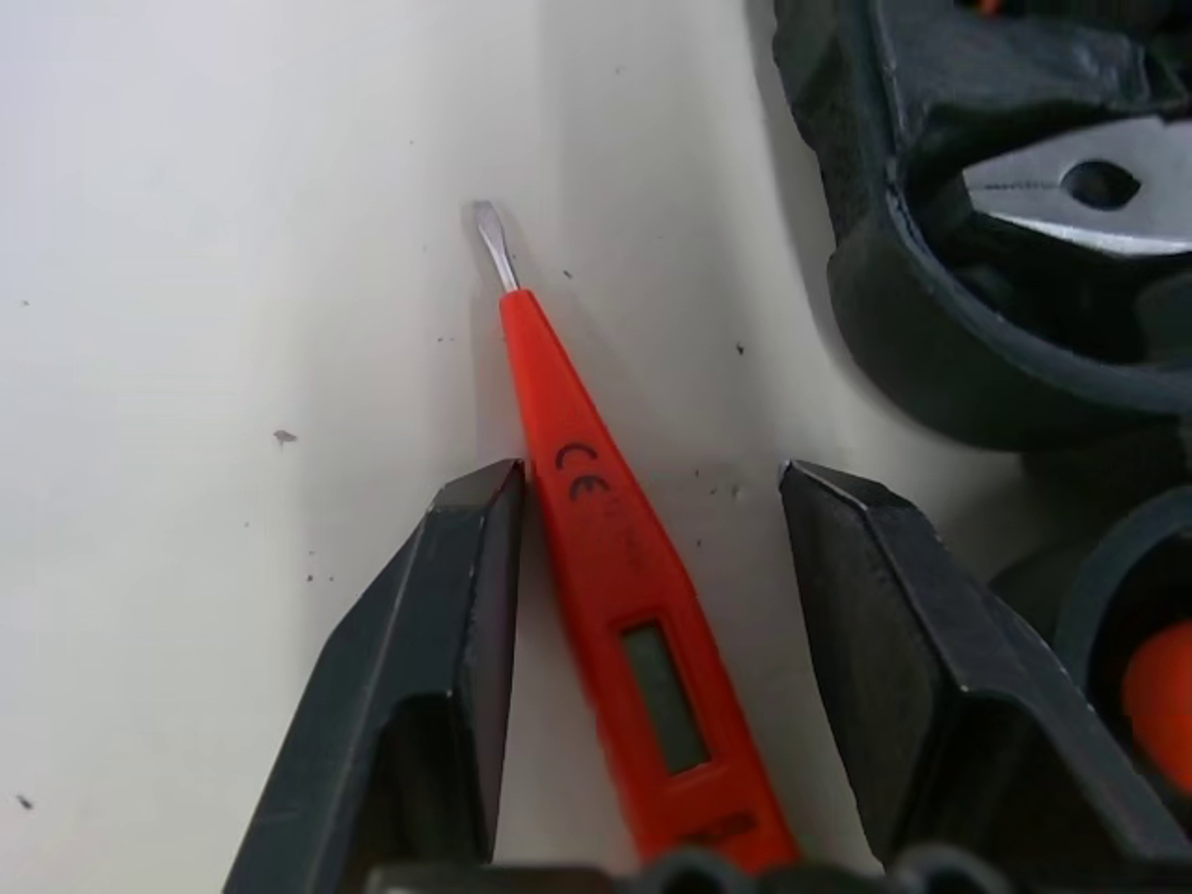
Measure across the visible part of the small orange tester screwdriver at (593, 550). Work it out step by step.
Real size: about 1.5 cm
Opposite edges: (551, 567), (662, 523)
Size in pixels = sqrt((662 - 551)^2 + (567 - 523)^2) = 119 px
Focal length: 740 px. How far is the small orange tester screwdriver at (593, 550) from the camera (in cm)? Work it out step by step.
Depth = focal length * real size / size in pixels = 740 * 1.5 / 119 = 9.3 cm
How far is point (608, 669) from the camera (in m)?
0.083
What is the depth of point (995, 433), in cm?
9.0
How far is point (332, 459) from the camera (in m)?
0.101
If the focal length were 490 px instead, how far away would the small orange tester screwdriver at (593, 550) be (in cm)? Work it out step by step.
Depth = focal length * real size / size in pixels = 490 * 1.5 / 119 = 6.2 cm
